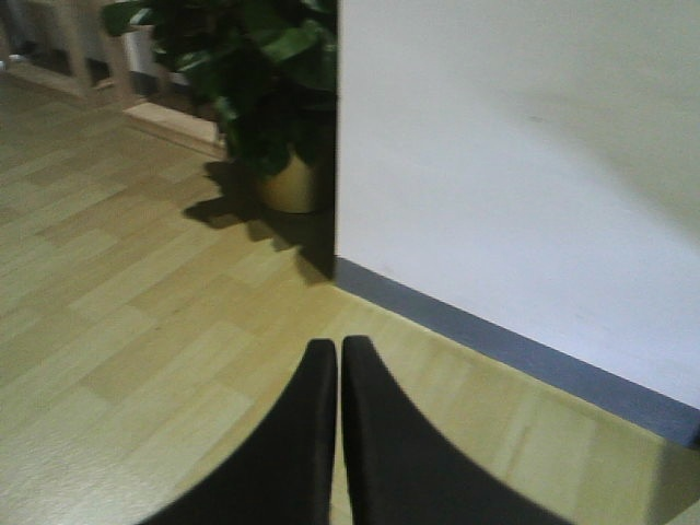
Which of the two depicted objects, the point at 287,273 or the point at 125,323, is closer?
the point at 125,323

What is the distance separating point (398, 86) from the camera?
43.91 inches

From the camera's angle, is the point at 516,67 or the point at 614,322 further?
the point at 614,322

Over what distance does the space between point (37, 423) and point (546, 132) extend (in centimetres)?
118.3

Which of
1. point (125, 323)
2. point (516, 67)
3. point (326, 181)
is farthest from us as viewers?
point (326, 181)

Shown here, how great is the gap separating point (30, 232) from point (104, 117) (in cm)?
93.7

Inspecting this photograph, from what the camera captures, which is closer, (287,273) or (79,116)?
(287,273)

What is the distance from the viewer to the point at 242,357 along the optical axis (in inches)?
52.14

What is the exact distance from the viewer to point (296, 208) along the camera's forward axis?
1812 mm

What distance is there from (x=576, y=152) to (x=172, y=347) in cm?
100.9

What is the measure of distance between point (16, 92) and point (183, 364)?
2150mm

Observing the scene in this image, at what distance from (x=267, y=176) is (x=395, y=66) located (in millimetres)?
632

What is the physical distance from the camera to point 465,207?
3.846ft

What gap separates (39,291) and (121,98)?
1183 mm

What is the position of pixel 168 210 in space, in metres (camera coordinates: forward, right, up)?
(1.861, -0.581, 0.101)

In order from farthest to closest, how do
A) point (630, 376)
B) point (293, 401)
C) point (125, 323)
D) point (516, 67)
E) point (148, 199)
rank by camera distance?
point (148, 199)
point (125, 323)
point (630, 376)
point (516, 67)
point (293, 401)

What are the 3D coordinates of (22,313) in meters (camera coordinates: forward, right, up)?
(1.430, -0.827, -0.192)

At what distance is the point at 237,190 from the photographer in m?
1.98

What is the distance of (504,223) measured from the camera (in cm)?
114.0

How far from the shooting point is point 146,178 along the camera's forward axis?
2042 mm

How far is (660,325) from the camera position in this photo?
106.2cm

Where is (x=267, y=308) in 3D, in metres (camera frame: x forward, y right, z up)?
(1.466, -0.193, -0.187)

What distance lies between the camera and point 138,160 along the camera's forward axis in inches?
85.04
